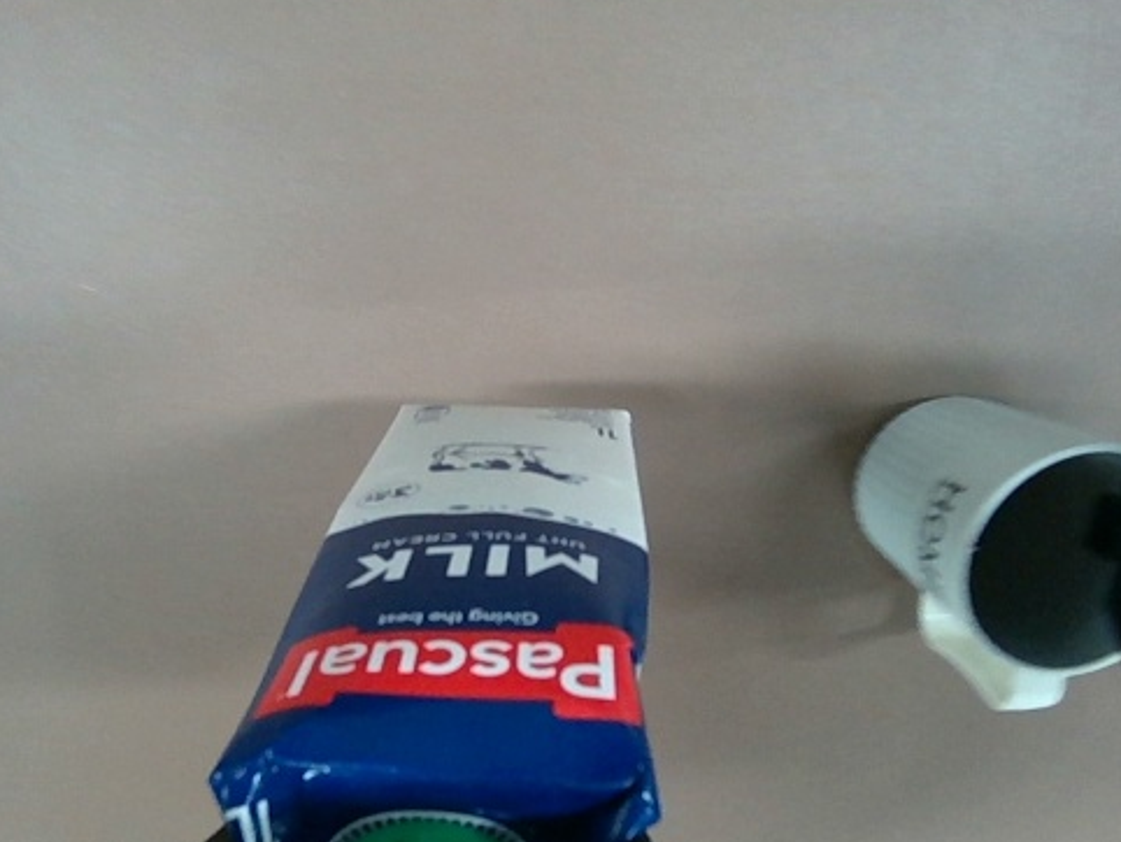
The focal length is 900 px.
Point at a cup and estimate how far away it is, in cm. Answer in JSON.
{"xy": [980, 496], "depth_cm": 29.9}
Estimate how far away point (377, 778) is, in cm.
11.8
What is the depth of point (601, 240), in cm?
35.8
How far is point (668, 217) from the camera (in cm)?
35.6
